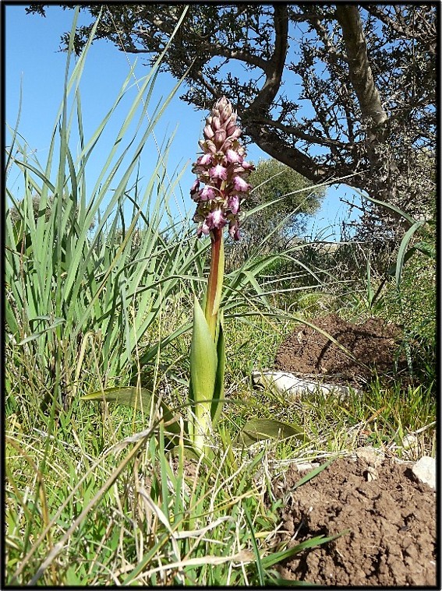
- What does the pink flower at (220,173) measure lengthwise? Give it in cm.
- 17.2 cm
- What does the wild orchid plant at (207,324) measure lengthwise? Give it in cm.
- 45.3 cm
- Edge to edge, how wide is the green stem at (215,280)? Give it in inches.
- 0.7 in
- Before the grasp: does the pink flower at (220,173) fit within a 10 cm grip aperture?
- Yes
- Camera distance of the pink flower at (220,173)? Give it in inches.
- 41.6 in
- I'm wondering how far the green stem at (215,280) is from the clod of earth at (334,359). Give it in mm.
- 499 mm
